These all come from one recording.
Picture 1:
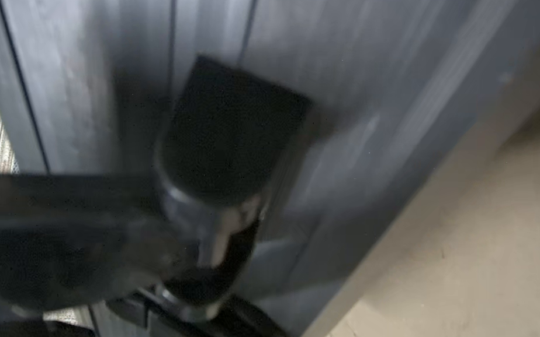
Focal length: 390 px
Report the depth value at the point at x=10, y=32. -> Roughly 58 millimeters
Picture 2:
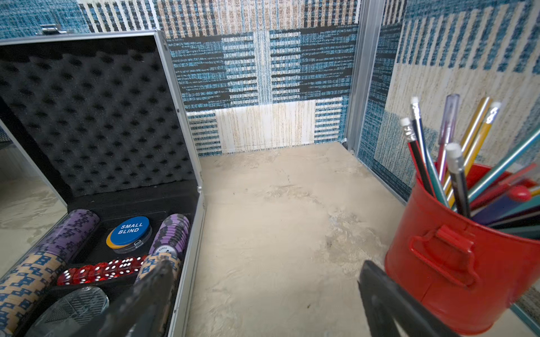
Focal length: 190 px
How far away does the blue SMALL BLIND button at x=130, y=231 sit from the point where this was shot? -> Roughly 273 millimeters
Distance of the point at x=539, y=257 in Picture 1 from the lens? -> Roughly 147 millimeters
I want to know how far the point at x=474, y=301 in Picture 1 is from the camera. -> Roughly 177 millimeters
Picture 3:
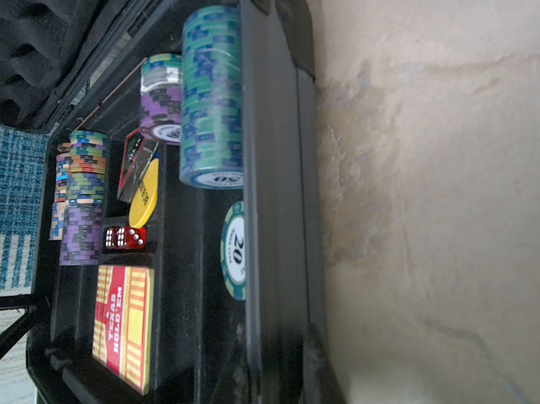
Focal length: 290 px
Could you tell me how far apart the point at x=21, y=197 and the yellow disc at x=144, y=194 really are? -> Roughly 341 millimeters
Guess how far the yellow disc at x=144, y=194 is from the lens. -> Roughly 214 millimeters
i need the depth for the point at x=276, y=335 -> Roughly 89 millimeters
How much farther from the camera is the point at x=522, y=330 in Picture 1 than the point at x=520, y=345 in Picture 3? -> 70 millimeters
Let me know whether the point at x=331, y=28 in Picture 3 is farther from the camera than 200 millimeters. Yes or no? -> No
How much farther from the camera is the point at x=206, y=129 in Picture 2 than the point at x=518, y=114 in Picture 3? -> 397 millimeters
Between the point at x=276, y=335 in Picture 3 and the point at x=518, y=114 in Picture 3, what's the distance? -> Roughly 96 millimeters
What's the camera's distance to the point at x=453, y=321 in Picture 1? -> Roughly 189 millimeters
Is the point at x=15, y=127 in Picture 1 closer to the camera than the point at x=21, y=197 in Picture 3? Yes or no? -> Yes
